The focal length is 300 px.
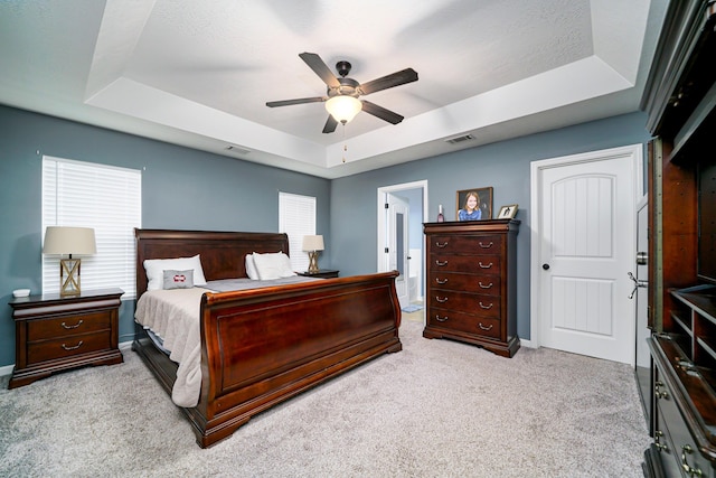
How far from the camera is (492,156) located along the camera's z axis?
12.7ft

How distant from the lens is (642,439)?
187cm

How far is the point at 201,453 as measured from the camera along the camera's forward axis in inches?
69.4

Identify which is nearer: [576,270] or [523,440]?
[523,440]

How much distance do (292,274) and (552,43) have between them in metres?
3.98

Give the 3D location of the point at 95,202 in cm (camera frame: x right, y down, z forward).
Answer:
(-296, -42, 339)

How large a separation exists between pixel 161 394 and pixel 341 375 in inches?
58.3

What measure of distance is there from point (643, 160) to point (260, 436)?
4.02 meters

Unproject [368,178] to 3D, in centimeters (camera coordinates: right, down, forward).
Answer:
(19, -108, 537)

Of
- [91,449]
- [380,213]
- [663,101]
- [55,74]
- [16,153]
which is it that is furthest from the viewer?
[380,213]

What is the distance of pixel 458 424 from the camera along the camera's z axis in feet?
6.69

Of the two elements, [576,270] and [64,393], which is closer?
[64,393]

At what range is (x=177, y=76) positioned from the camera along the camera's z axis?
9.50 feet

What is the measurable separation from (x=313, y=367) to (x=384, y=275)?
1210 millimetres

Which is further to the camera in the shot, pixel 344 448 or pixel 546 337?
pixel 546 337

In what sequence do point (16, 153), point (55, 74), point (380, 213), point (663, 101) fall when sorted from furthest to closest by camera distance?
point (380, 213) > point (16, 153) > point (55, 74) > point (663, 101)

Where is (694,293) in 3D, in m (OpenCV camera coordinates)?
(1.51, 0.25, 1.35)

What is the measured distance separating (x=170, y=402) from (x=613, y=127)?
4735mm

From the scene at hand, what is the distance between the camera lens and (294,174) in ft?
17.7

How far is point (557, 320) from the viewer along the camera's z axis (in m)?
3.44

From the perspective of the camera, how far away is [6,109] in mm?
2898

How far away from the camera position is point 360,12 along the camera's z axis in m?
2.10

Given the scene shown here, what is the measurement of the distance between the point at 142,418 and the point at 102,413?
0.34 meters
